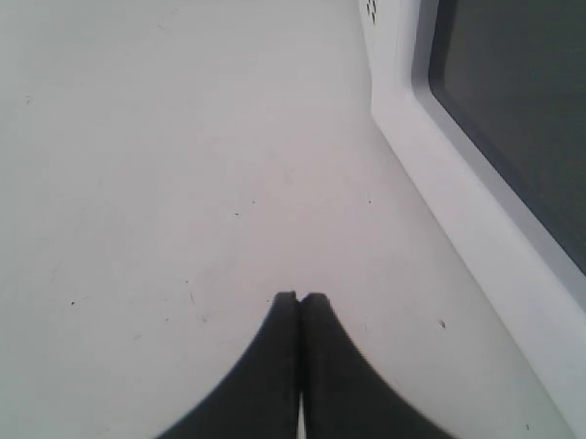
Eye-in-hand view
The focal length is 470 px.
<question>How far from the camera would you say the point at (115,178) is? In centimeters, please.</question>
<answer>35.8 centimeters.</answer>
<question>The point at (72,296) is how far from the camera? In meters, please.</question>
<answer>0.282 meters.</answer>
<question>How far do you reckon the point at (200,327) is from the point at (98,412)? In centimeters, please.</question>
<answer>6.1 centimeters.</answer>
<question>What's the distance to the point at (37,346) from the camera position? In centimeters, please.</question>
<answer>26.1 centimeters.</answer>
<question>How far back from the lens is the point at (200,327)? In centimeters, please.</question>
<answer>26.3 centimeters.</answer>
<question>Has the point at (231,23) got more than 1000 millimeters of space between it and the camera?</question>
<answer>Nope.</answer>
